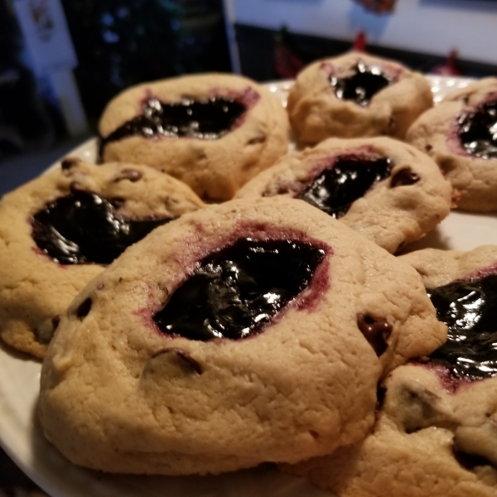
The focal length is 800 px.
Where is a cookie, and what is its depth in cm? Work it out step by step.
Position in the image: (231, 344)
Edges: (39, 403), (423, 287)
Size in pixels = √((423 − 39)² + (403 − 287)²) = 401 px
True size ≈ 7.8 cm
Depth = focal length × true size ÷ size in pixels = 800 × 7.8 ÷ 401 = 15.6 cm
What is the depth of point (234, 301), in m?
0.159
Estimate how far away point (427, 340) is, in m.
0.160
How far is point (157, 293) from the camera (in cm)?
16.5
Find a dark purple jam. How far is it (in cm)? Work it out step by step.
Position in the image: (239, 290)
Edges: (160, 328), (320, 248)
Size in pixels = √((320 − 160)² + (328 − 248)²) = 179 px
True size ≈ 3.6 cm
Depth = focal length × true size ÷ size in pixels = 800 × 3.6 ÷ 179 = 16.1 cm
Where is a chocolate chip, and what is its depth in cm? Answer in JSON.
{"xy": [182, 357], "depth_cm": 14.9}
